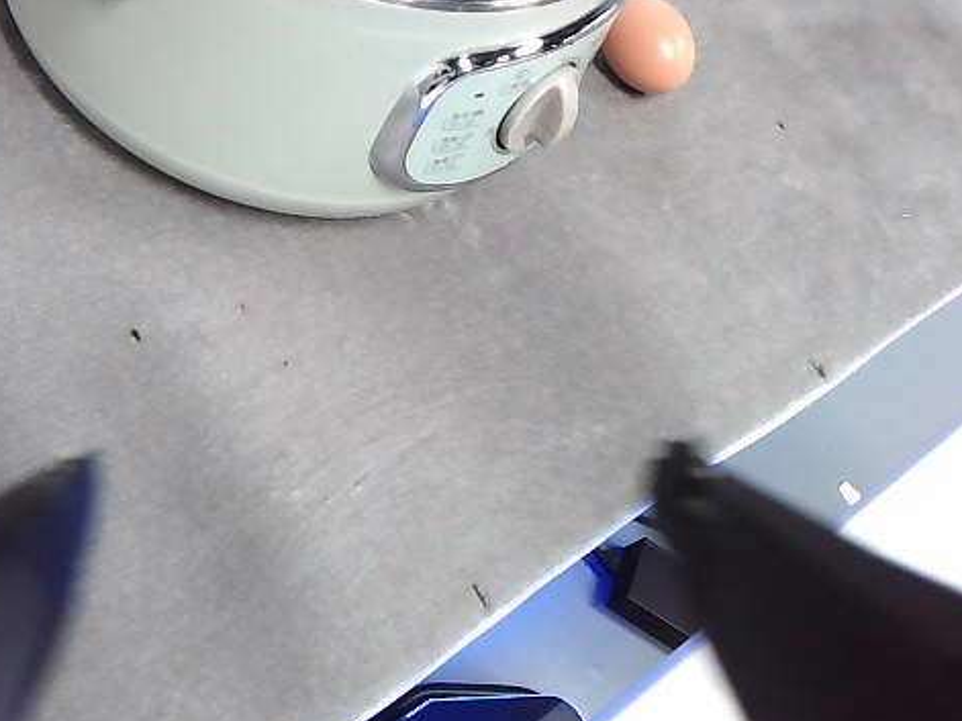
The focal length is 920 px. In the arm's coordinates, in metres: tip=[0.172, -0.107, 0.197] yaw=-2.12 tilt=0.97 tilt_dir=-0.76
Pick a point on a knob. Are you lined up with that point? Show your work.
Knob: at (542, 115)
Spot straight below the gripper: (198, 706)
Gap right in the image: about 0.096 m
Gap up in the image: about 0.194 m
Image right, in the arm's axes = (cos(yaw), sin(yaw)) = (cos(-2.12), sin(-2.12)) = (-0.522, -0.853)
Image up, in the arm's axes = (-sin(yaw), cos(yaw)) = (0.853, -0.522)
Move = gap right * image right + gap up * image up = 0.096 * (-0.522, -0.853) + 0.194 * (0.853, -0.522) = (0.115, -0.183) m
Goal = tip + move = (0.172, -0.107) + (0.115, -0.183) = (0.287, -0.290) m
Length of the move = sqrt(0.115^2 + (-0.183)^2) = 0.216 m
Lined up (within 0.02 m)? 0.216 >= 0.02, so no
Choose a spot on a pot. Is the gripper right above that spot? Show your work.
Pot: at (329, 7)
Spot straight below the gripper: (198, 706)
Gap right in the image: about 0.004 m
Gap up in the image: about 0.174 m
Image right, in the arm's axes = (cos(yaw), sin(yaw)) = (cos(-2.12), sin(-2.12)) = (-0.522, -0.853)
Image up, in the arm's axes = (-sin(yaw), cos(yaw)) = (0.853, -0.522)
Move = gap right * image right + gap up * image up = 0.004 * (-0.522, -0.853) + 0.174 * (0.853, -0.522) = (0.146, -0.094) m
Goal = tip + move = (0.172, -0.107) + (0.146, -0.094) = (0.318, -0.201) m
Length of the move = sqrt(0.146^2 + (-0.094)^2) = 0.174 m
Lined up (within 0.02 m)? 0.174 >= 0.02, so no
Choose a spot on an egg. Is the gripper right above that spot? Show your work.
Egg: at (652, 41)
Spot straight below the gripper: (198, 706)
Gap right in the image: about 0.198 m
Gap up in the image: about 0.325 m
Image right, in the arm's axes = (cos(yaw), sin(yaw)) = (cos(-2.12), sin(-2.12)) = (-0.522, -0.853)
Image up, in the arm's axes = (-sin(yaw), cos(yaw)) = (0.853, -0.522)
Move = gap right * image right + gap up * image up = 0.198 * (-0.522, -0.853) + 0.325 * (0.853, -0.522) = (0.174, -0.339) m
Goal = tip + move = (0.172, -0.107) + (0.174, -0.339) = (0.346, -0.446) m
Length of the move = sqrt(0.174^2 + (-0.339)^2) = 0.381 m
Lined up (within 0.02 m)? 0.381 >= 0.02, so no
